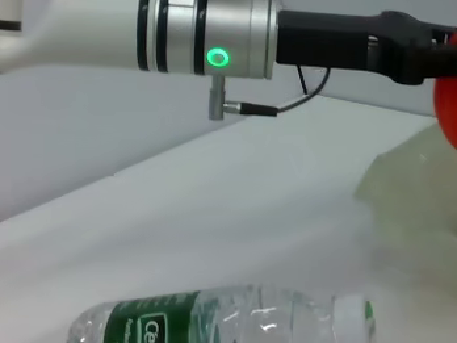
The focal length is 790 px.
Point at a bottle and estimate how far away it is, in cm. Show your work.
Position in the image: (252, 334)
Edges: (68, 334), (373, 334)
Span in the image = 373 − 68 = 305 px
Physical span ≈ 18.0 cm
Depth = focal length × physical span ÷ span in the image = 790 × 18.0 ÷ 305 = 46.6 cm
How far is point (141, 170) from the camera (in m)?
0.926
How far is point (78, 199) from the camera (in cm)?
88.5
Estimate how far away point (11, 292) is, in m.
0.693
